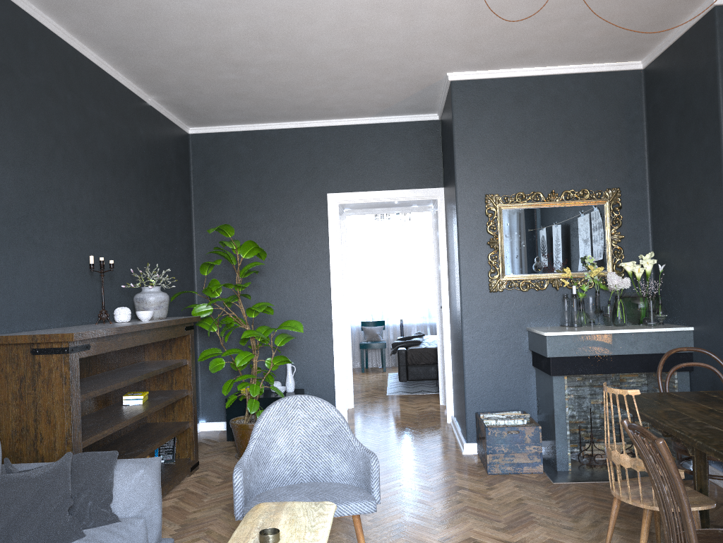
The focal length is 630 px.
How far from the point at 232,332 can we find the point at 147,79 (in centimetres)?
251

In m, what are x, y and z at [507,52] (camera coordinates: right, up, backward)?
(1.06, 1.67, -4.56)

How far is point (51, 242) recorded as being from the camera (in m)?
3.65

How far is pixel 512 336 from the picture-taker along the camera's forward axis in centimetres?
493

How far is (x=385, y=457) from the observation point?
16.1 feet

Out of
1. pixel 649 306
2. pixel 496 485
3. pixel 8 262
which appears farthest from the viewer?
pixel 649 306

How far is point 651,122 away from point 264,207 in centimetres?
351

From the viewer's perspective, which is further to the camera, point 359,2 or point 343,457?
point 359,2

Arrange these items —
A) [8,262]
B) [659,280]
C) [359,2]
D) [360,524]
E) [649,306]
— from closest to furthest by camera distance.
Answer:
1. [360,524]
2. [8,262]
3. [359,2]
4. [649,306]
5. [659,280]

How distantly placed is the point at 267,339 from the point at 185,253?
1581 mm

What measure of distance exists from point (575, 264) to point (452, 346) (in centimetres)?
149

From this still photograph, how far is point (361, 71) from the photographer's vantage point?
483 cm

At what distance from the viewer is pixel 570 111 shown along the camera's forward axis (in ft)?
16.1

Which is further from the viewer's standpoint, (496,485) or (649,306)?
(649,306)

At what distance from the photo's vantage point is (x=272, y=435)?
9.72 ft

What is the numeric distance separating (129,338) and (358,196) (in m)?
3.01

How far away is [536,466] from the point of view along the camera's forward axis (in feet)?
14.2

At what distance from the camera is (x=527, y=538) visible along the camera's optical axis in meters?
3.23

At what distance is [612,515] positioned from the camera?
2.82m

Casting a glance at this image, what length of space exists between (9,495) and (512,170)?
4004 millimetres

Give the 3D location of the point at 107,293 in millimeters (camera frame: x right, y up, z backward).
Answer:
(-1760, -80, -4340)

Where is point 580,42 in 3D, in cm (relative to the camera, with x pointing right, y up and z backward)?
(154, 169, -442)

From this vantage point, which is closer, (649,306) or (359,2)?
(359,2)
